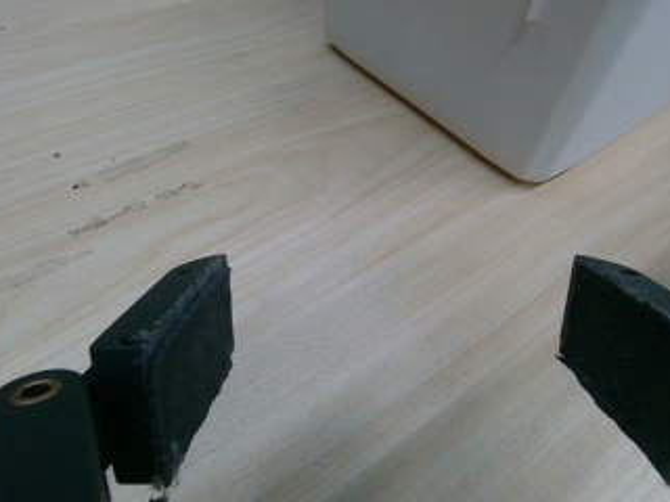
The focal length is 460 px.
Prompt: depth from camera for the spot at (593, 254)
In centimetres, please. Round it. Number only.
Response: 18

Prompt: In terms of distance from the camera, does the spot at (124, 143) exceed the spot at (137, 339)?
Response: yes

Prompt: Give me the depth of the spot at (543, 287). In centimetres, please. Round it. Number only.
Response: 17

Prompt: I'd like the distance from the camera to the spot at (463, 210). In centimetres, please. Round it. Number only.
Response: 19

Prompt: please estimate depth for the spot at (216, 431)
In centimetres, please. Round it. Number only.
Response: 13

